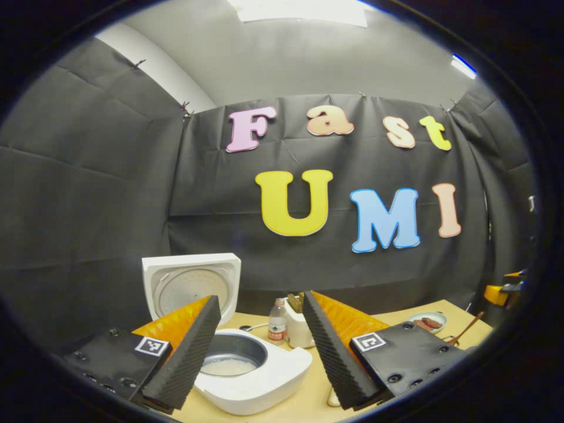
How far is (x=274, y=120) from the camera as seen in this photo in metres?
0.981

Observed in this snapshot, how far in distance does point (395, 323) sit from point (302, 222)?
687 millimetres

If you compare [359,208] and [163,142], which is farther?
[163,142]

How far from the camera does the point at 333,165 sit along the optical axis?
85.2 centimetres

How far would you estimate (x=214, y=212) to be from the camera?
0.904 metres

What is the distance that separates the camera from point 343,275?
0.749 metres

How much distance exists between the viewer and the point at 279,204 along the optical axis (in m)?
0.852

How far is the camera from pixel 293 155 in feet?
2.956

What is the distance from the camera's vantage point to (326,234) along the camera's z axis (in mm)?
800

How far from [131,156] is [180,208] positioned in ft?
1.424

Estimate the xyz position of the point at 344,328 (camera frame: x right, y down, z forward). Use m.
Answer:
(0.039, 0.077, 0.086)

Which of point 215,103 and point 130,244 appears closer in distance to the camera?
point 130,244

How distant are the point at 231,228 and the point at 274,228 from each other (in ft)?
0.684

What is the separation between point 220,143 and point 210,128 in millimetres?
193

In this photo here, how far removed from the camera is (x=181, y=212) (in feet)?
3.069

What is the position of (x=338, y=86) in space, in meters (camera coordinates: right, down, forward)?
(0.803, -1.848, 1.858)

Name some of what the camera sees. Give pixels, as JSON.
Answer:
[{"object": "rice cooker", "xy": [255, 376]}]

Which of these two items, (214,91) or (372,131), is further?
(214,91)
